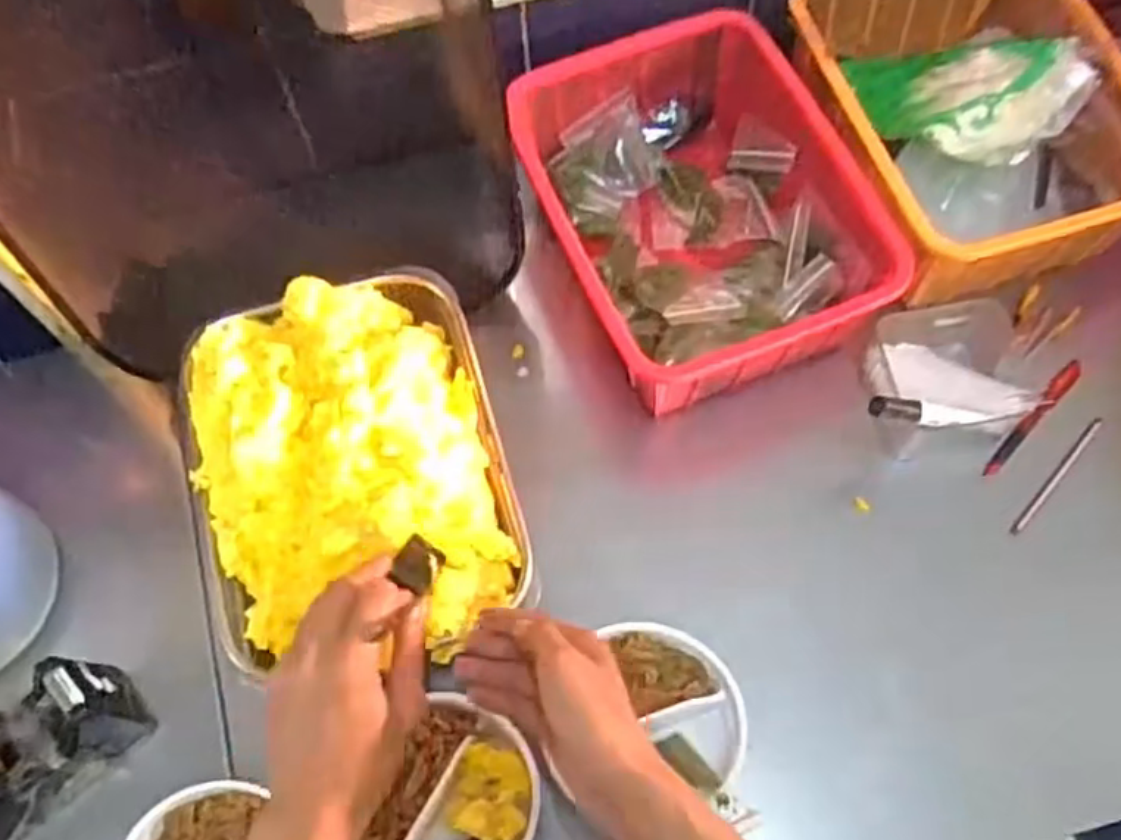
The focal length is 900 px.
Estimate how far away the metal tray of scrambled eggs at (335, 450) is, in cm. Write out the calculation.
Opposite edges: (367, 278), (442, 655)
True span ≈ 26.7 cm
Apparent span = √((442 - 367)² + (655 - 278)²) = 384 px
Distance = focal length · true span / apparent span = 900 · 26.7 / 384 = 62.6 cm
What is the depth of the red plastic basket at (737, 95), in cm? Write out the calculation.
Opposite edges: (634, 33), (793, 364)
True span ≈ 29.8 cm
Apparent span = √((793 - 634)² + (364 - 33)²) = 367 px
Distance = focal length · true span / apparent span = 900 · 29.8 / 367 = 73.1 cm
